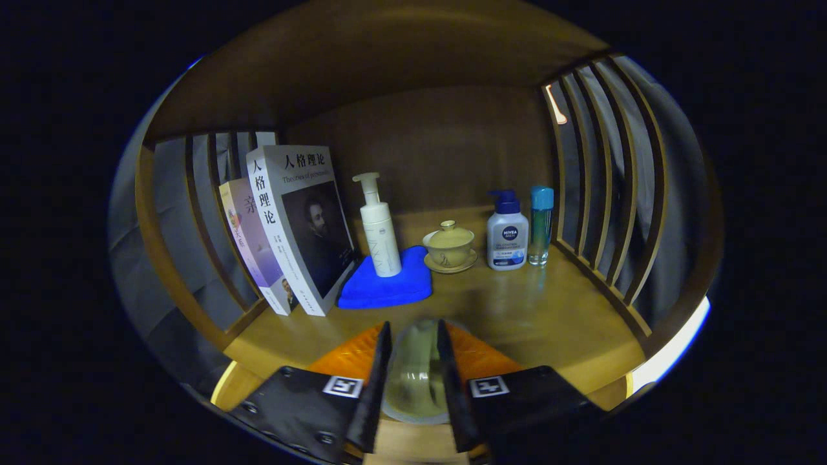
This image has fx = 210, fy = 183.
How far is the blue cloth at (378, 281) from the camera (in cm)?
30.8
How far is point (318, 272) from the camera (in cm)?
27.0
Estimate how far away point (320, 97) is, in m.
0.244
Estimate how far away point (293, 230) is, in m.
0.228
